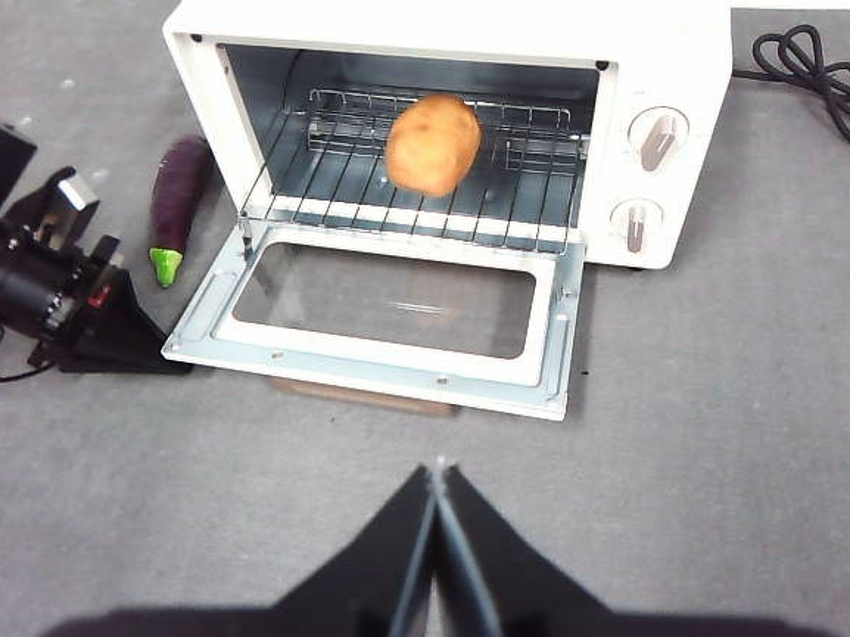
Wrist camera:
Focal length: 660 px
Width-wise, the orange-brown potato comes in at 6.5 cm.
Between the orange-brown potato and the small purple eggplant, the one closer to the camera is the orange-brown potato.
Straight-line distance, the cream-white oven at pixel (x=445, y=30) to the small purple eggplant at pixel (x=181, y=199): 30.7 cm.
